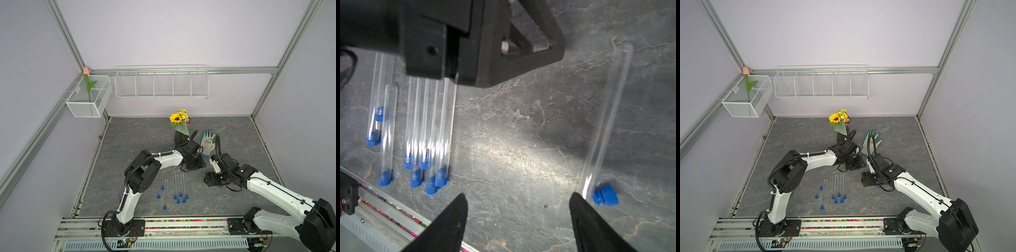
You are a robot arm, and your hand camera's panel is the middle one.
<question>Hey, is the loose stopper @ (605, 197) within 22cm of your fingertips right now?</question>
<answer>Yes.</answer>
